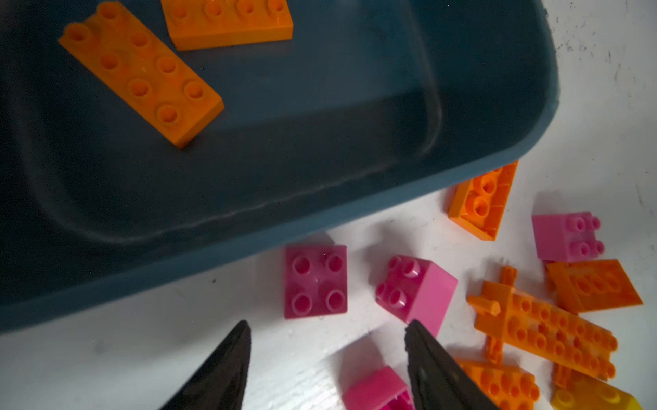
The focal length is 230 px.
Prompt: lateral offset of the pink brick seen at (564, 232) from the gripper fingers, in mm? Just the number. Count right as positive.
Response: +167

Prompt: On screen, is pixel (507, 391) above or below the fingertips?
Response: below

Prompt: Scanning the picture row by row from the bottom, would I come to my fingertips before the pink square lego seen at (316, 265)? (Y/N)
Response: Y

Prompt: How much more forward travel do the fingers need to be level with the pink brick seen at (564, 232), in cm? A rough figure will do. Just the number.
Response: 7

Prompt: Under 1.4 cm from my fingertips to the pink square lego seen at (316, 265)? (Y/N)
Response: N

